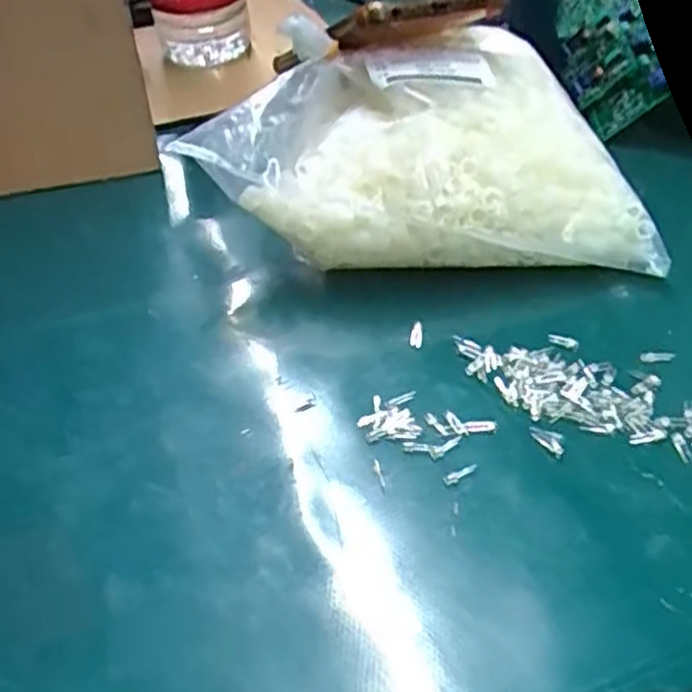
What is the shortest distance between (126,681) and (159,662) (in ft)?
0.036

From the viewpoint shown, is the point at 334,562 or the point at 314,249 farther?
the point at 314,249

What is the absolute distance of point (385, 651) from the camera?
230 mm

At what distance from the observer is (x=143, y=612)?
9.49 inches

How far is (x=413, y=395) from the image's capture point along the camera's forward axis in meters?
0.300

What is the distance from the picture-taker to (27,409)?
31.0 cm

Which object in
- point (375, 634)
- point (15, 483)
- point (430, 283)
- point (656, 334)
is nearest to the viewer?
point (375, 634)

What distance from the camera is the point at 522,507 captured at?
263mm

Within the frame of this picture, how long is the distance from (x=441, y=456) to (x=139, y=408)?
4.91 inches

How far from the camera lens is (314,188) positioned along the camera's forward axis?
1.120ft

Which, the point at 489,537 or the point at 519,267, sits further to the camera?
the point at 519,267

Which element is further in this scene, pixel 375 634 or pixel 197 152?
pixel 197 152

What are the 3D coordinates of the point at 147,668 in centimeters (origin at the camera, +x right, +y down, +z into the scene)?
(-6.2, 10.1, 22.8)

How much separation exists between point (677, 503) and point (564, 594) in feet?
0.192

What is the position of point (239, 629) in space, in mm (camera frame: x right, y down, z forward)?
(-34, 91, 235)

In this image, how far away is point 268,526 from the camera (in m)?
0.260

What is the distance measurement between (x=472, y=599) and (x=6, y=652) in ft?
0.496

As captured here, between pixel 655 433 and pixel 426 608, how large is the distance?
115 millimetres

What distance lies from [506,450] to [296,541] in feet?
0.286

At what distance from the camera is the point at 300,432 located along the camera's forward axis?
11.42 inches

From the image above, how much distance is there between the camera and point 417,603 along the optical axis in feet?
0.794

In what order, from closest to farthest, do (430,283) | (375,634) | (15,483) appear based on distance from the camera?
(375,634), (15,483), (430,283)

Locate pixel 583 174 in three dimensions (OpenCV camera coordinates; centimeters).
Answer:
(10.9, -7.9, 33.8)
